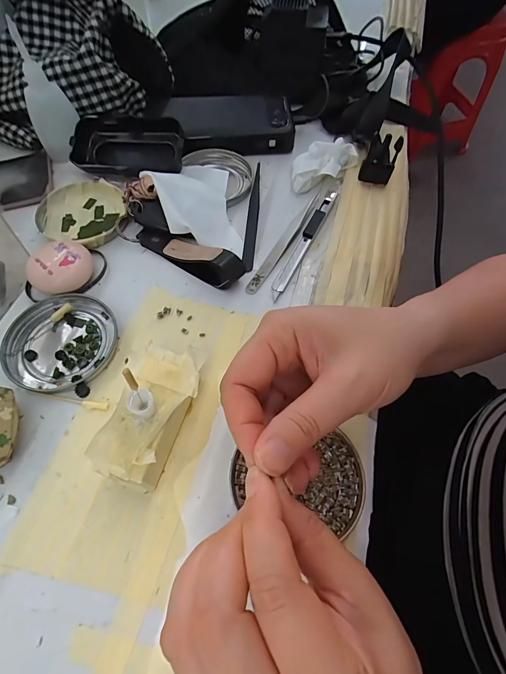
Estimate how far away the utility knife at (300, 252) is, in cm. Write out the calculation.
Opposite edges: (335, 190), (272, 300)
True span across the view ≈ 11.3 cm
Span in the image = √((335 − 272)² + (300 − 190)²) = 127 px
Focal length ≈ 350 px
Distance = focal length × true span / span in the image = 350 × 11.3 / 127 = 31.1 cm
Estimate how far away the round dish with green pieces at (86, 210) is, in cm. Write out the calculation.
Opposite edges: (35, 214), (126, 214)
True span across the view ≈ 8.3 cm
Span in the image = 126 − 35 = 91 px
Distance = focal length × true span / span in the image = 350 × 8.3 / 91 = 31.9 cm
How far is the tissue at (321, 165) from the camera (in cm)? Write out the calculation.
Opposite edges: (291, 179), (357, 149)
True span across the view ≈ 7.2 cm
Span in the image = √((357 − 291)² + (179 − 149)²) = 72 px
Distance = focal length × true span / span in the image = 350 × 7.2 / 72 = 35.0 cm
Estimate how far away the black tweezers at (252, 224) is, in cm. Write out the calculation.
Opposite edges: (259, 162), (246, 272)
True span across the view ≈ 10.1 cm
Span in the image = √((259 − 246)² + (272 − 162)²) = 111 px
Distance = focal length × true span / span in the image = 350 × 10.1 / 111 = 31.8 cm
